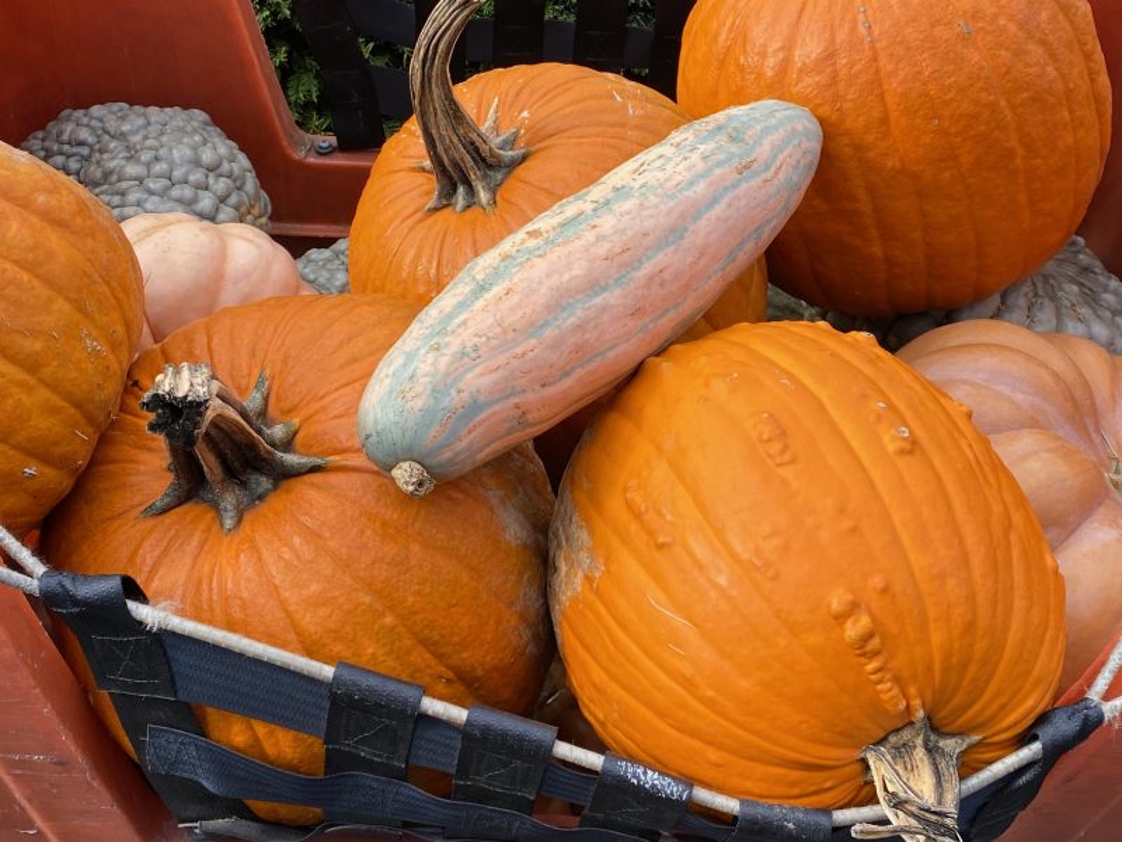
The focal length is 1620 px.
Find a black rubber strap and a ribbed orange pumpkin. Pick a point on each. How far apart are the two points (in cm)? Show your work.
Black rubber strap: pixel (132, 677), depth ≈ 102.8 cm
Ribbed orange pumpkin: pixel (320, 526), depth ≈ 105.8 cm
Offset in the image plane ≈ 14.8 cm
Depth offset = 105.8 − 102.8 = 3.0 cm
Distance = √(offset in the image plane² + depth offset²) = √(14.8² + 3.0²) = 15.1 cm
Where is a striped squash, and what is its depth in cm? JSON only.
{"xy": [586, 293], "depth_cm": 104.0}
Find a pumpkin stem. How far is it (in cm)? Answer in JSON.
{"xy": [219, 442], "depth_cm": 104.2}
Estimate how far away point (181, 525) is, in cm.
107.8
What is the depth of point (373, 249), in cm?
134.8
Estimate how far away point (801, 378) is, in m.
1.054
